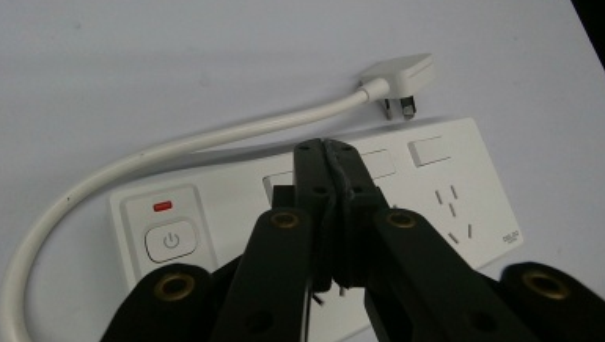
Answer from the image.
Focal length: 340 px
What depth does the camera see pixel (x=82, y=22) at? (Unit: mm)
164 millimetres
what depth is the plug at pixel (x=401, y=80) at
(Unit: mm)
192 millimetres
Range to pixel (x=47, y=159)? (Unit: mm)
144 millimetres
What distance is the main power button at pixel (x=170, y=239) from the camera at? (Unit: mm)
129 millimetres
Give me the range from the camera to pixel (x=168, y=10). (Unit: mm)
184 millimetres
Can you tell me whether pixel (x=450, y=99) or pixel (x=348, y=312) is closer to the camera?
pixel (x=348, y=312)
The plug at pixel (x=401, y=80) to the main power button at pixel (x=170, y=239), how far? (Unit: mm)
146 millimetres
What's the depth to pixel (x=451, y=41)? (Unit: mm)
272 millimetres
